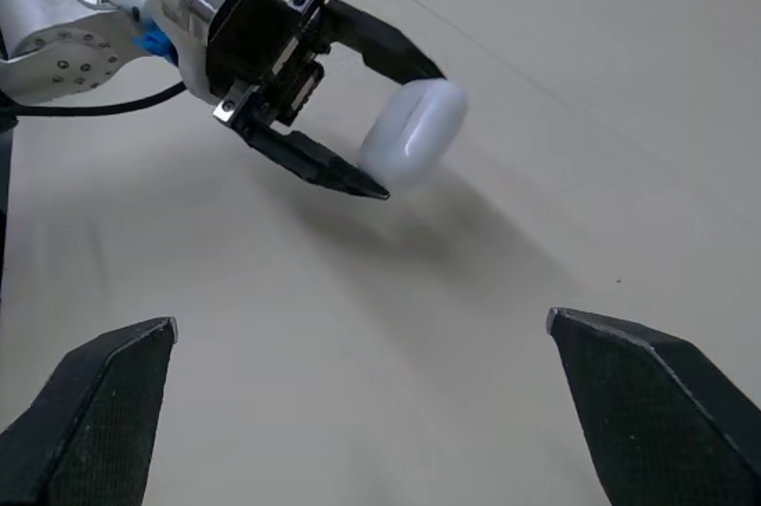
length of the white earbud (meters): 0.05
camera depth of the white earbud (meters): 0.22
